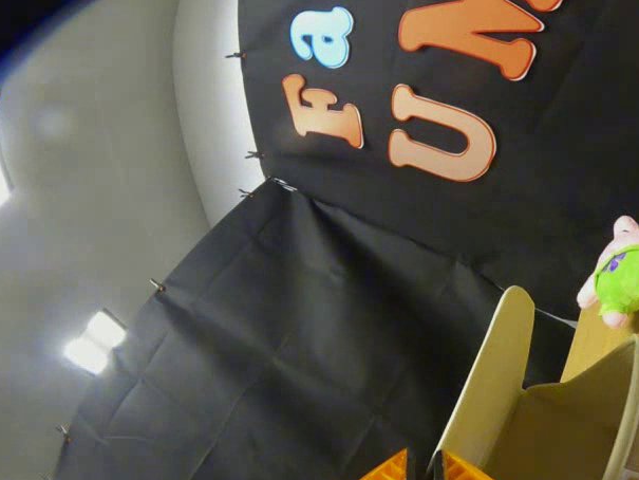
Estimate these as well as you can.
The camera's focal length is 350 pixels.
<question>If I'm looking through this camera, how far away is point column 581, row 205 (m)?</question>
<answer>0.649 metres</answer>
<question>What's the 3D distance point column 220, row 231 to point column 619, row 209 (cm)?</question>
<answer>131.8 centimetres</answer>
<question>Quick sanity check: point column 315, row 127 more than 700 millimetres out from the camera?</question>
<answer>yep</answer>
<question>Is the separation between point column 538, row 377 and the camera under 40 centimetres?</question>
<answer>nope</answer>
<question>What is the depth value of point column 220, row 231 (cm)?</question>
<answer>136.0 centimetres</answer>
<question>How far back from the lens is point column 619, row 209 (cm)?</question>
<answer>57.2 centimetres</answer>
